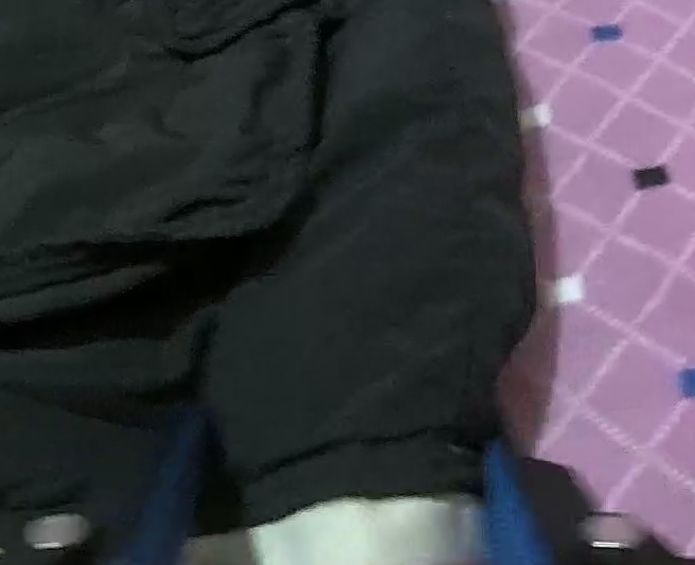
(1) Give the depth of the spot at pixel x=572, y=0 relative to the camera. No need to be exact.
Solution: 0.17 metres
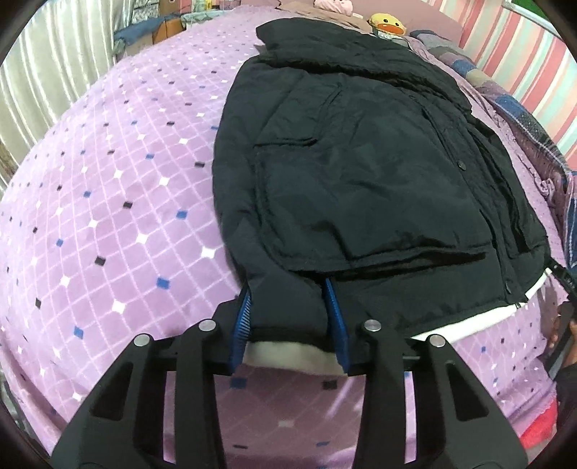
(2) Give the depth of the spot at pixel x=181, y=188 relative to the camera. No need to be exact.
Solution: 0.15 metres
